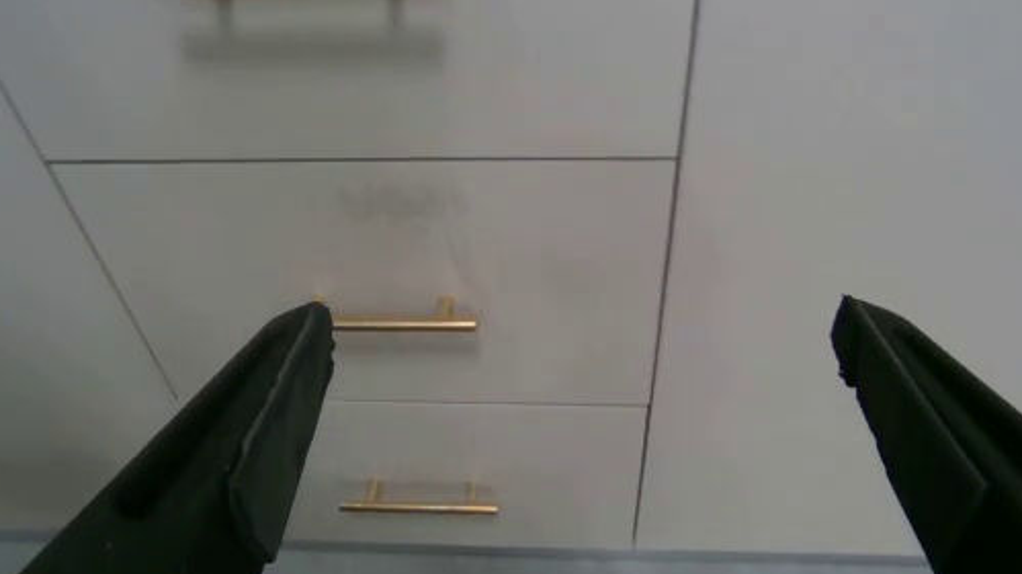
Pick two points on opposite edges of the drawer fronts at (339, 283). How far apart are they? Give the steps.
Real size ≈ 40.5 cm
Edge pixels: (117, 283), (660, 283)
Apparent size = 660 - 117 = 543 px
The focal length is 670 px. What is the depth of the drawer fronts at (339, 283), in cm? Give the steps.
Distance from the camera = focal length × real size / apparent size = 670 × 40.5 / 543 = 50.0 cm
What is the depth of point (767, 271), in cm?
48.4
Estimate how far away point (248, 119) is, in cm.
40.8
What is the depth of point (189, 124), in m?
0.409
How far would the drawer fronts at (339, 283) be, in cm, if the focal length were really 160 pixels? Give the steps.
Distance from the camera = focal length × real size / apparent size = 160 × 40.5 / 543 = 11.9 cm
